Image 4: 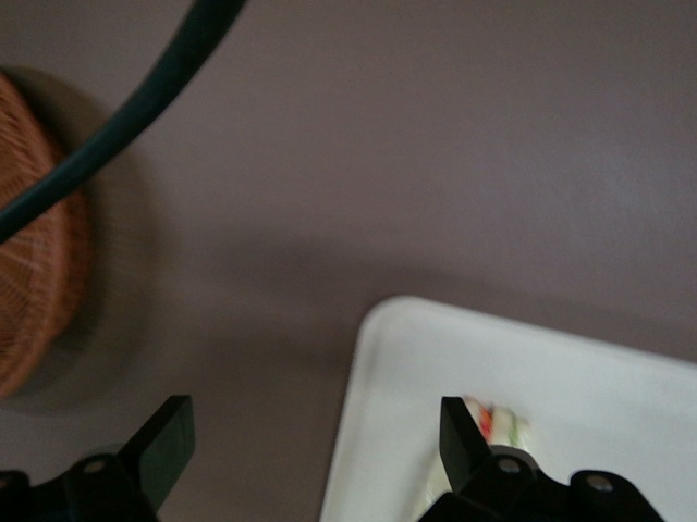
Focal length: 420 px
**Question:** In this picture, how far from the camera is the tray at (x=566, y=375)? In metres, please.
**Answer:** approximately 0.271 m

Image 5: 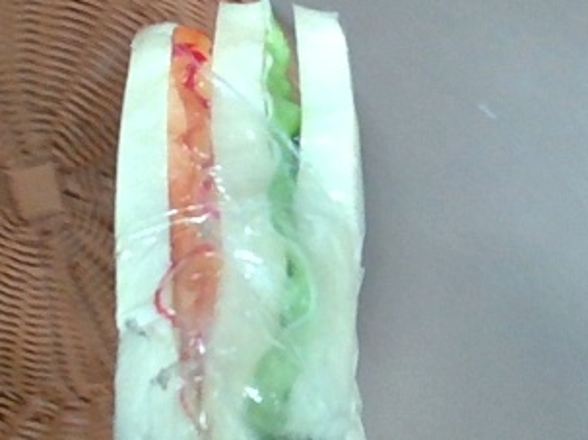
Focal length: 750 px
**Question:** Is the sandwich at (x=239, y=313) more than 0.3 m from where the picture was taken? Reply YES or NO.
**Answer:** NO

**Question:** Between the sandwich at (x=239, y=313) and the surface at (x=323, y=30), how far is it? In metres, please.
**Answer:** approximately 0.067 m

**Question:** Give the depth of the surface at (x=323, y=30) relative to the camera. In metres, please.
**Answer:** approximately 0.157 m

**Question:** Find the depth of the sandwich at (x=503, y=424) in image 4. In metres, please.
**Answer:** approximately 0.281 m

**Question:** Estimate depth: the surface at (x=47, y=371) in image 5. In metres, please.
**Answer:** approximately 0.391 m

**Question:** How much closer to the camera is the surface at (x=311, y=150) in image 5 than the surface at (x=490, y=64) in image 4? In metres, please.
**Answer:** 0.124 m

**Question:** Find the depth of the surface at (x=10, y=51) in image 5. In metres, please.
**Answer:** approximately 0.376 m

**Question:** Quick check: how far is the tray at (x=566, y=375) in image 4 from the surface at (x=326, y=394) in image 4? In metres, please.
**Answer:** approximately 0.165 m

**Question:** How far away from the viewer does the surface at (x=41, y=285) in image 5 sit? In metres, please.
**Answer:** approximately 0.388 m

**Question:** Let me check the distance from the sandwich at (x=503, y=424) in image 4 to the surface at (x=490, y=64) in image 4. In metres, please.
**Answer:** approximately 0.234 m

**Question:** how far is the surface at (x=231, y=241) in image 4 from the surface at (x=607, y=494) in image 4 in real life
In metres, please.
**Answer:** approximately 0.277 m

